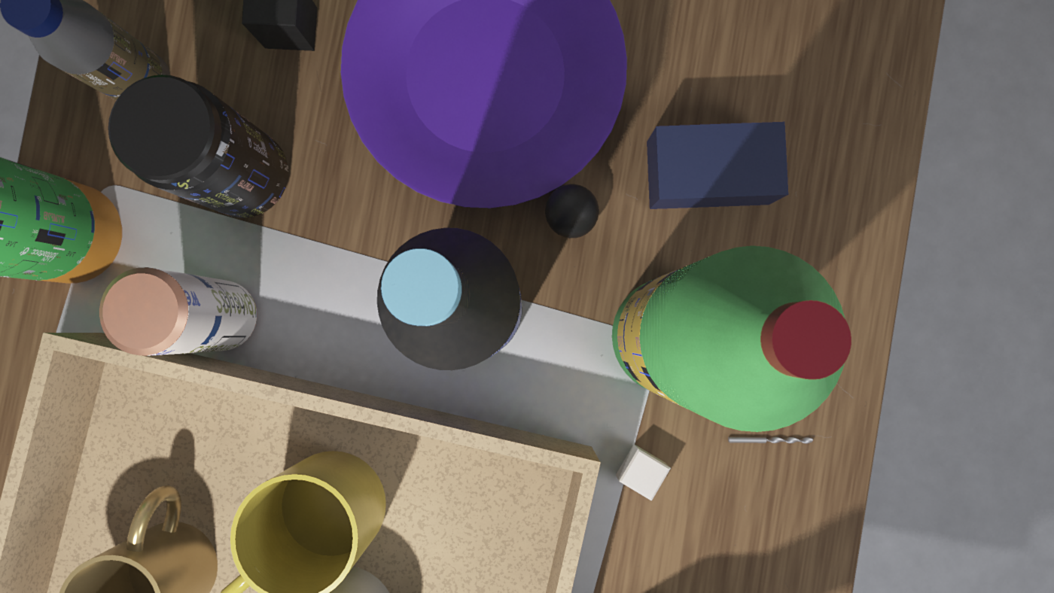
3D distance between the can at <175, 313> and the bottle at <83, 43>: 187 millimetres.
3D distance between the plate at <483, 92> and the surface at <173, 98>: 230 millimetres.
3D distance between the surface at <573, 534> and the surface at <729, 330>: 246 millimetres.
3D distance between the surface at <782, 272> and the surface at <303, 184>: 394 millimetres.
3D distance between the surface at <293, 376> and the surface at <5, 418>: 220 millimetres.
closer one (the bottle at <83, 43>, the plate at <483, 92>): The bottle.
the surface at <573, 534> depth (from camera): 541 millimetres.
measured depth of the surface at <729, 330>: 348 millimetres.
